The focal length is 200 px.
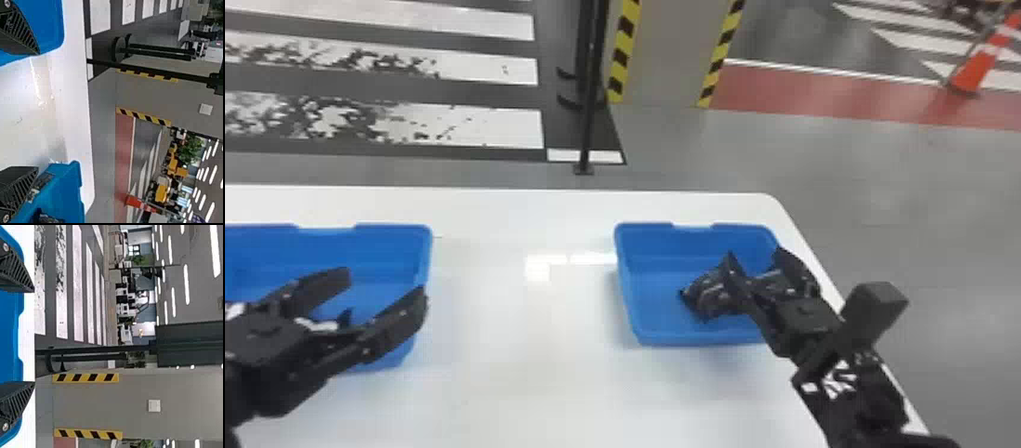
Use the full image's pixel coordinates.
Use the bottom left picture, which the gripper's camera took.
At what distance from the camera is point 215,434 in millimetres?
2079

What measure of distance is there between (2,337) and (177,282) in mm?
7607

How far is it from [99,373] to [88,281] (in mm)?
2596

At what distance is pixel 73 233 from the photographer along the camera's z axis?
10.911 ft

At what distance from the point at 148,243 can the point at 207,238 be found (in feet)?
11.263

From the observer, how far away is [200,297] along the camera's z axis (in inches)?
209.42

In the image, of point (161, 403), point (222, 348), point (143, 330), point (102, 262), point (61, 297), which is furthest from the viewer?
point (143, 330)

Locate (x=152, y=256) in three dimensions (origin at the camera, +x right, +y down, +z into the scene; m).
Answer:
(1.554, -3.011, 7.671)

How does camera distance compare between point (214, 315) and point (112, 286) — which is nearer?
point (214, 315)

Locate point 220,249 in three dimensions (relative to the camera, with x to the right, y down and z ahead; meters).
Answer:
(2.125, -1.698, 3.988)

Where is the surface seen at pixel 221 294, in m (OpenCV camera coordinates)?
(2.176, -0.839, 4.062)

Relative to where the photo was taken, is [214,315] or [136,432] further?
[214,315]

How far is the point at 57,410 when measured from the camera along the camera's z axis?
7.615 ft

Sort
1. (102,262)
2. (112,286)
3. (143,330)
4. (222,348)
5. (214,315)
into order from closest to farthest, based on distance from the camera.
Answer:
(222,348) → (214,315) → (102,262) → (112,286) → (143,330)

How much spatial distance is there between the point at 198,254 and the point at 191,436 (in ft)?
15.402

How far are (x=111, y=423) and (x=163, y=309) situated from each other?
649.6 cm

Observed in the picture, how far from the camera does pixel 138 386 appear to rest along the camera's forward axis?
2.222 meters

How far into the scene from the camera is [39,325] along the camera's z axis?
212.3cm

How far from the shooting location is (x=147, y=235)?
7.663 m

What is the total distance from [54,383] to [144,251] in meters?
6.832

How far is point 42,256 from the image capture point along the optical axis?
2.240 meters

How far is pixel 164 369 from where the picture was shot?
8.022 ft

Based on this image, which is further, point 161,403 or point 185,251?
point 185,251
